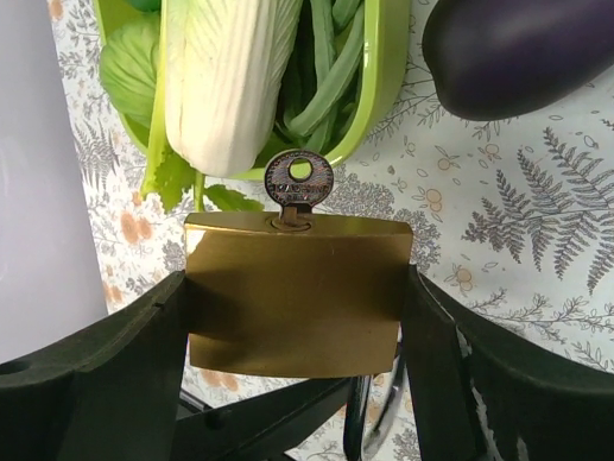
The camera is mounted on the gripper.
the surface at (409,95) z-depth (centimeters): 31.8
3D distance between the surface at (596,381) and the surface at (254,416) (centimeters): 13.4
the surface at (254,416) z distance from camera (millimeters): 175
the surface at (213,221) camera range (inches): 5.3
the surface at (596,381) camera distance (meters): 0.066
